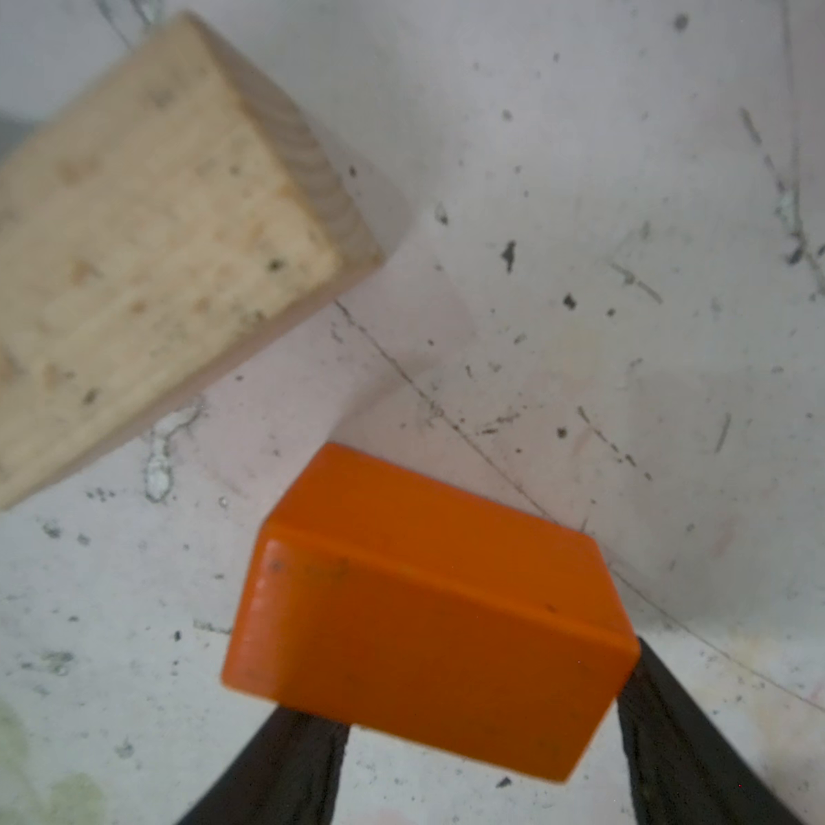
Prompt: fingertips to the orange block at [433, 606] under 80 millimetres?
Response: Yes.

